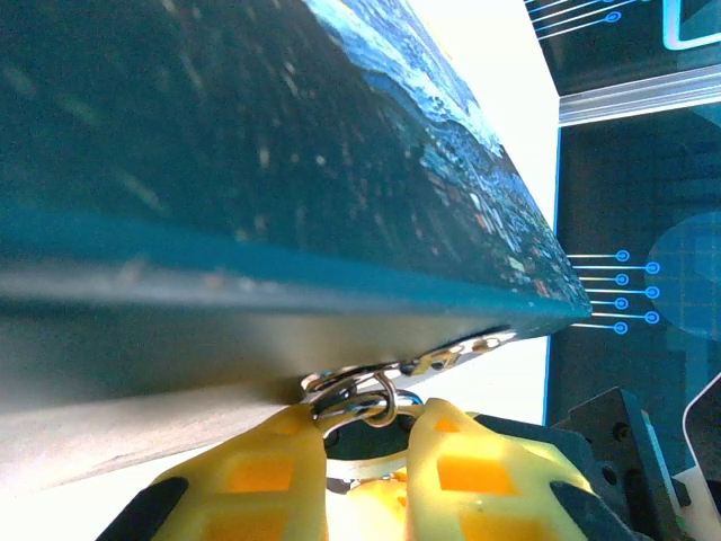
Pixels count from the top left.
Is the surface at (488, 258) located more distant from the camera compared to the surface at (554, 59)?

No

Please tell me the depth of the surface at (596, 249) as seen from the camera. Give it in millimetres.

689 millimeters

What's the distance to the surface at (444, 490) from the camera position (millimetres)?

62 millimeters

